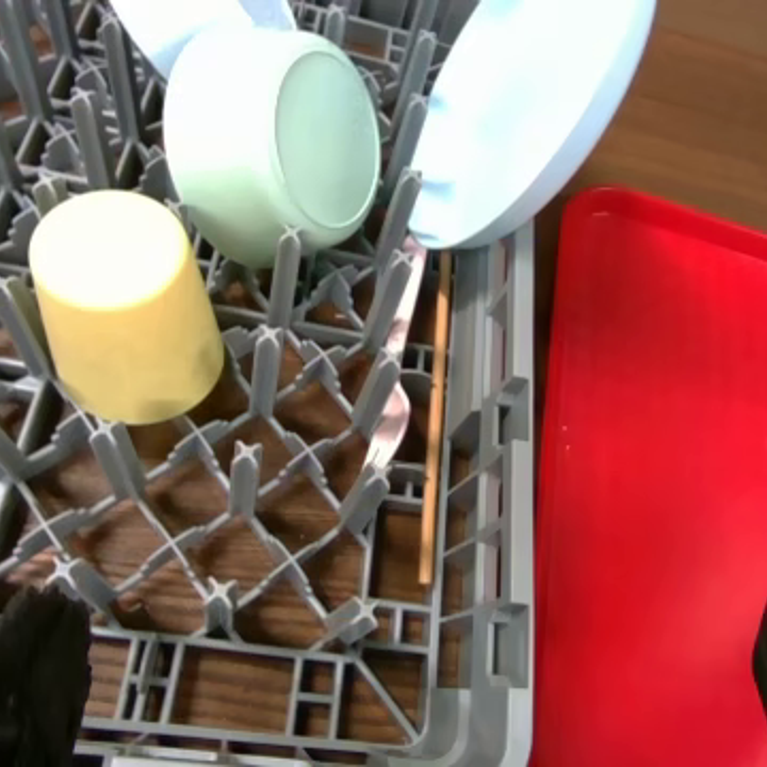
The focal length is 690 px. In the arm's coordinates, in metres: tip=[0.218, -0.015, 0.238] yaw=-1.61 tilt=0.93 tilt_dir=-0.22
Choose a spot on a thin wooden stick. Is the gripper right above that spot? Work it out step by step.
Thin wooden stick: pixel (431, 461)
Going straight down, the gripper lands at: (292, 689)
Gap right in the image ~ 0.061 m
Gap up in the image ~ 0.109 m
Image right, in the arm's axes = (cos(yaw), sin(yaw)) = (cos(-1.61), sin(-1.61)) = (-0.039, -0.999)
Image up, in the arm's axes = (-sin(yaw), cos(yaw)) = (0.999, -0.039)
Move = gap right * image right + gap up * image up = 0.061 * (-0.039, -0.999) + 0.109 * (0.999, -0.039) = (0.107, -0.065) m
New position = tip + move = (0.218, -0.015) + (0.107, -0.065) = (0.325, -0.080) m
Distance to move = sqrt(0.107**2 + (-0.065)**2) = 0.125 m
Lined up (within 0.02 m)? 0.125 >= 0.02, so no
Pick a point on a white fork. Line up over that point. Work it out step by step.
White fork: pixel (388, 416)
Going straight down, the gripper lands at: (292, 689)
Gap right in the image ~ 0.036 m
Gap up in the image ~ 0.128 m
Image right, in the arm's axes = (cos(yaw), sin(yaw)) = (cos(-1.61), sin(-1.61)) = (-0.039, -0.999)
Image up, in the arm's axes = (-sin(yaw), cos(yaw)) = (0.999, -0.039)
Move = gap right * image right + gap up * image up = 0.036 * (-0.039, -0.999) + 0.128 * (0.999, -0.039) = (0.126, -0.041) m
New position = tip + move = (0.218, -0.015) + (0.126, -0.041) = (0.344, -0.056) m
Distance to move = sqrt(0.126**2 + (-0.041)**2) = 0.133 m
Lined up already (within 0.02 m)? 0.133 >= 0.02, so no
